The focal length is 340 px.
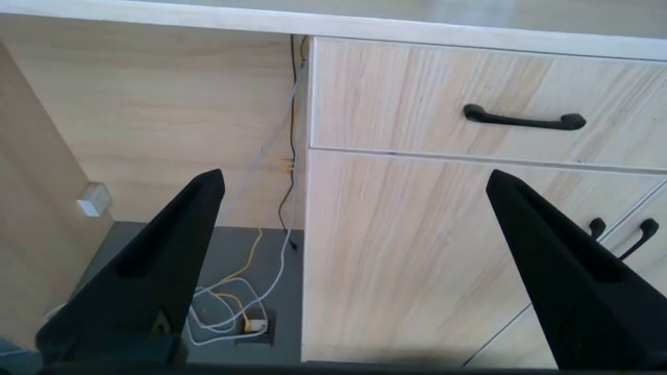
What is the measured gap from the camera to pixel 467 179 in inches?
17.56

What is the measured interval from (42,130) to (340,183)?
37.27 inches

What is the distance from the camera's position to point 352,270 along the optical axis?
0.611m

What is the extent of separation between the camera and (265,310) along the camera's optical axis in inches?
43.47

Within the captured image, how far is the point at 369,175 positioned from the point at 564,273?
1.163ft

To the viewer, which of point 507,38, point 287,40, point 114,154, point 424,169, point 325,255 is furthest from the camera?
point 114,154

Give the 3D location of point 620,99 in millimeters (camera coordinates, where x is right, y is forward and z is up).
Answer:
(290, 362, 105)

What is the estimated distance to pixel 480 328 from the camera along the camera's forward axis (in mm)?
780

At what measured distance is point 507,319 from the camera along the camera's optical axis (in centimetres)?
74.6

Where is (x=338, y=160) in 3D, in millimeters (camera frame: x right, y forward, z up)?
(3, 426, 48)

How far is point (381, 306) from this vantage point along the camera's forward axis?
2.338ft

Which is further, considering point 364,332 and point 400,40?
point 364,332

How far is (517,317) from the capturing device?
0.737 m

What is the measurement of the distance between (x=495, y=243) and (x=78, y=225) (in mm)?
1186

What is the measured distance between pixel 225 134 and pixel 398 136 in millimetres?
718

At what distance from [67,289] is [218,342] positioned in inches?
19.55

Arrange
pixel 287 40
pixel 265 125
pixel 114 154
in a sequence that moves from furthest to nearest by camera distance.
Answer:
pixel 114 154 → pixel 265 125 → pixel 287 40

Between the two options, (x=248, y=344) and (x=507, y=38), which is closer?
(x=507, y=38)

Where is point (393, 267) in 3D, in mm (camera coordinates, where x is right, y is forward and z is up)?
(98, 600, -112)

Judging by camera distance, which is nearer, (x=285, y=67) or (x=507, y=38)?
(x=507, y=38)

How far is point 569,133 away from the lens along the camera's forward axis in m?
0.394

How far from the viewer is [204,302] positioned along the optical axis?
1.111m

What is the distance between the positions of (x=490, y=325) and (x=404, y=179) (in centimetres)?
50.0
